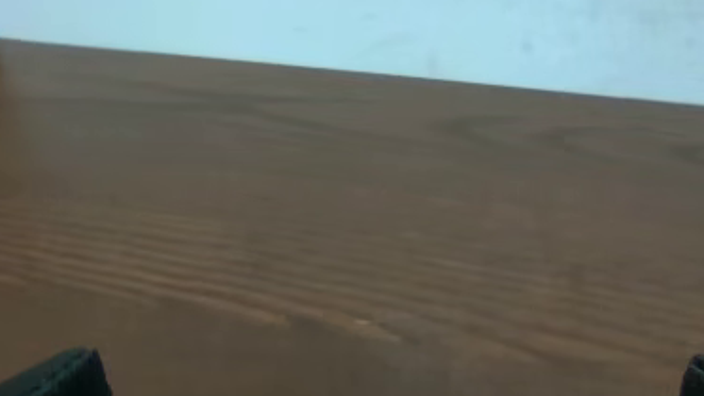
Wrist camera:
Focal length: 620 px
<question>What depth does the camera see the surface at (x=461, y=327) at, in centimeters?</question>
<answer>33.3</answer>
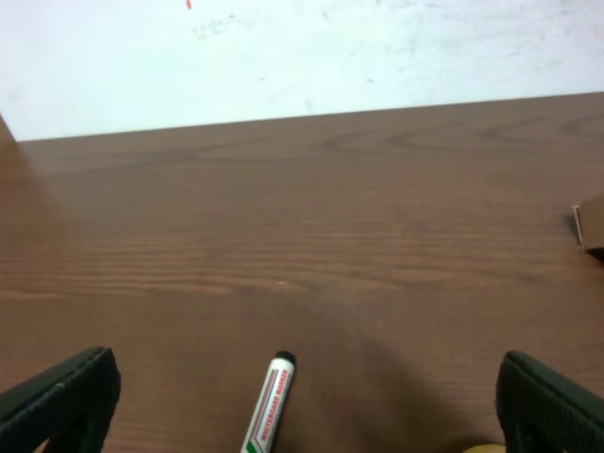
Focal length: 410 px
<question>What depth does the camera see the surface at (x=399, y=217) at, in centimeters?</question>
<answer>38.9</answer>
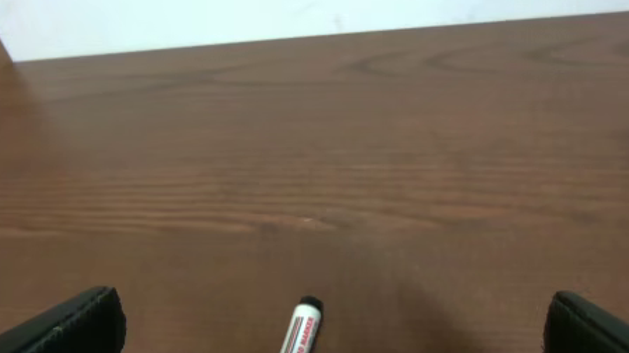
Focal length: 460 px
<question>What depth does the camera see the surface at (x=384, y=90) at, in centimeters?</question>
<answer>46.7</answer>
